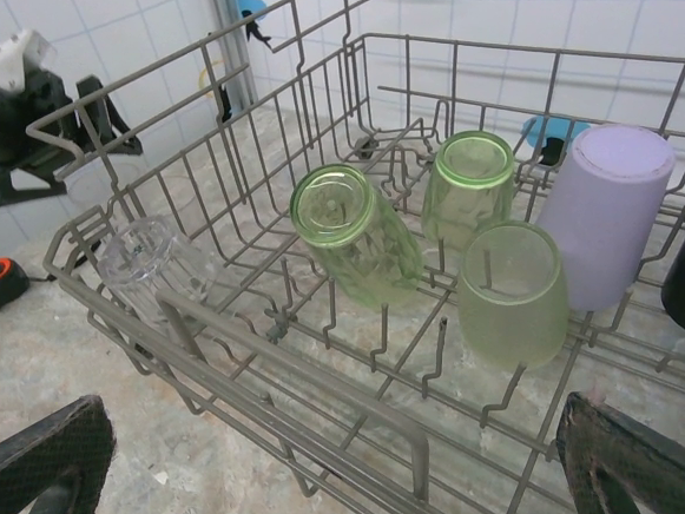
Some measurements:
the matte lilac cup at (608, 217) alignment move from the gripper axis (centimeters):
19.4 right, 4.5 down
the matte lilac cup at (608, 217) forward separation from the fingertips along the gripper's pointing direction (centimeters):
23.0
